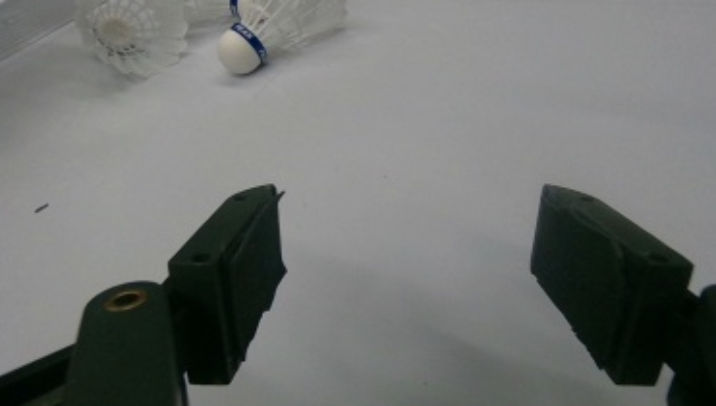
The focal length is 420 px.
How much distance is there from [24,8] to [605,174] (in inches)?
21.00

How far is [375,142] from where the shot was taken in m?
0.194

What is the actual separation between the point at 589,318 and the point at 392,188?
0.102 metres

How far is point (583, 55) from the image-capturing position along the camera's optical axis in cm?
21.3

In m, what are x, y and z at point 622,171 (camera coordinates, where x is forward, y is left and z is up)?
(0.156, -0.102, 0.012)

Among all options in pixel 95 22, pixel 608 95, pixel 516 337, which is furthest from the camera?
pixel 95 22

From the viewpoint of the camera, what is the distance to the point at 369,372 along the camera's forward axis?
12.3 cm

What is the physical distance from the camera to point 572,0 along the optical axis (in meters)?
0.255

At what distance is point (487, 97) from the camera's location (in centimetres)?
20.2

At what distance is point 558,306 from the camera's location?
0.088 metres

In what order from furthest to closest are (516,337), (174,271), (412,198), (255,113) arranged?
(255,113), (412,198), (516,337), (174,271)

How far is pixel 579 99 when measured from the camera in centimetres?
18.9

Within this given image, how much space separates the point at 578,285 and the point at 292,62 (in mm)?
222

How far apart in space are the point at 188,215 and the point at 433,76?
0.140 metres

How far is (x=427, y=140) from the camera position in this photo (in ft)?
0.618

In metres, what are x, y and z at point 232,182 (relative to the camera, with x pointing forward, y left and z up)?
(0.192, 0.056, 0.009)

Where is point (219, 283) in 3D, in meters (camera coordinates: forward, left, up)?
(0.068, 0.022, -0.013)

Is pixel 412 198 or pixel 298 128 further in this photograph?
pixel 298 128

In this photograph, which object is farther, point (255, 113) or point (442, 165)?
point (255, 113)

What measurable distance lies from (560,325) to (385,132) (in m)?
0.113

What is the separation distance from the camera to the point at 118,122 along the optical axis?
24.6 cm

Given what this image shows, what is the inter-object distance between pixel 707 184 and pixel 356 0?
25.1 cm

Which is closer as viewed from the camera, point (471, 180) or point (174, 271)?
point (174, 271)
